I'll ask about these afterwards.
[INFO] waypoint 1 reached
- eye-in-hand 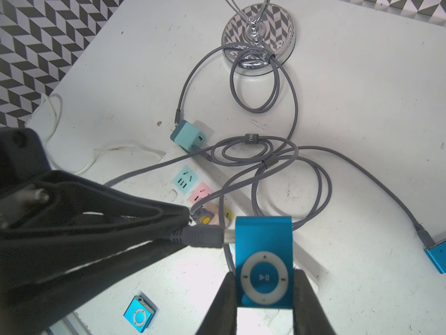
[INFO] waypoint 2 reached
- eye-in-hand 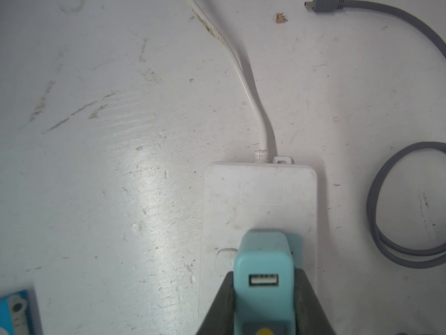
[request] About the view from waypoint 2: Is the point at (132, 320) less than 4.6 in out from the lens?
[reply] no
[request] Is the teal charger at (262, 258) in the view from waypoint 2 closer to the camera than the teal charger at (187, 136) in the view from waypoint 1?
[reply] yes
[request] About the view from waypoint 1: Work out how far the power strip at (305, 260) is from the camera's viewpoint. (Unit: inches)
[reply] approx. 9.6 in
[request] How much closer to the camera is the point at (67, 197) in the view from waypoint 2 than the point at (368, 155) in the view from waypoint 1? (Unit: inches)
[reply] 3.7 in
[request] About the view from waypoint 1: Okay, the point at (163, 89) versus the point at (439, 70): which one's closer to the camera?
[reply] the point at (439, 70)
